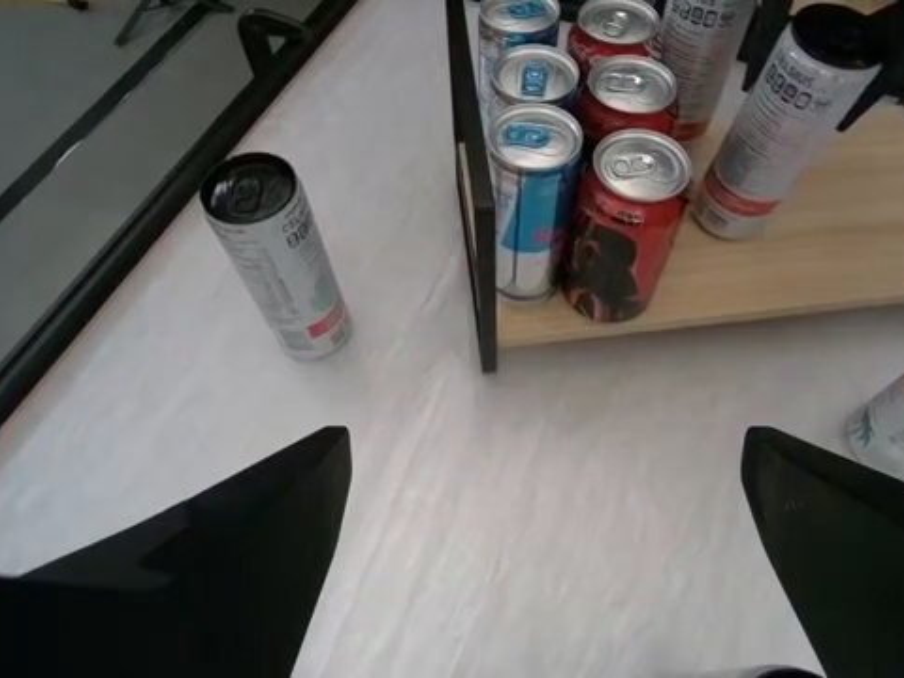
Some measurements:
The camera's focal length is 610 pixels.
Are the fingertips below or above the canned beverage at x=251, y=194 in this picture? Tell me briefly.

In the picture, the fingertips are below the canned beverage at x=251, y=194.

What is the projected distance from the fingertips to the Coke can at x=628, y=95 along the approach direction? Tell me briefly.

29.3 cm along the approach axis.

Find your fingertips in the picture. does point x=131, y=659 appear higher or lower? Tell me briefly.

In the picture, point x=131, y=659 appears lower than the fingertips.

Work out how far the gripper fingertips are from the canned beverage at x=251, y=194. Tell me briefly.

I'd put it at 28.7 cm.

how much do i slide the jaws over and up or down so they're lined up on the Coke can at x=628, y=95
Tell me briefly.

Adjust 7.3 cm to the right and 7.2 cm up.

